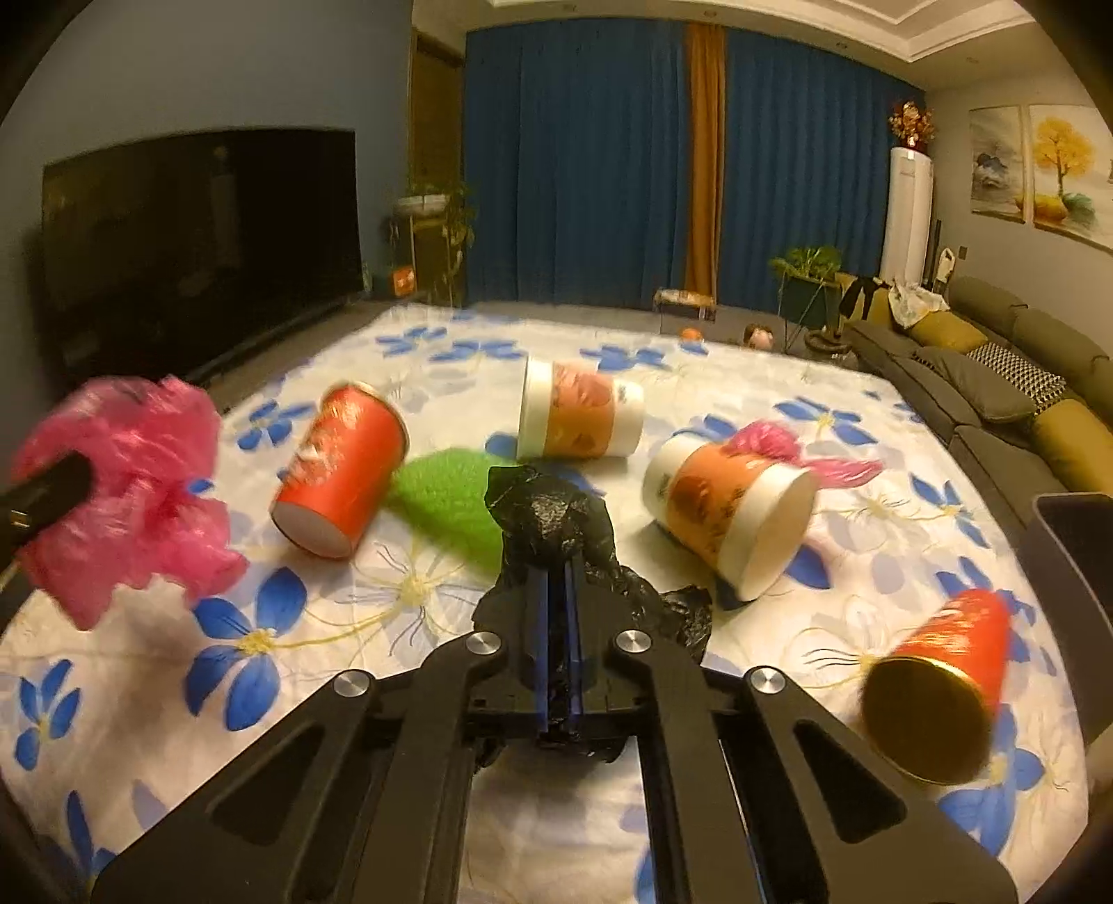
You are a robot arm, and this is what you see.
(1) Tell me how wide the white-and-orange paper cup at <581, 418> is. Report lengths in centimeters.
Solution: Approximately 8.2 centimeters
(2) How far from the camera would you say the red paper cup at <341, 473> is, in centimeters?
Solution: Approximately 20.9 centimeters
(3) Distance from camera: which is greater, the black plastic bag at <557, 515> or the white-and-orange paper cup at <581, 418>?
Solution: The white-and-orange paper cup
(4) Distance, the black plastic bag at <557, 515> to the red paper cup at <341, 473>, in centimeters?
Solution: Approximately 15.0 centimeters
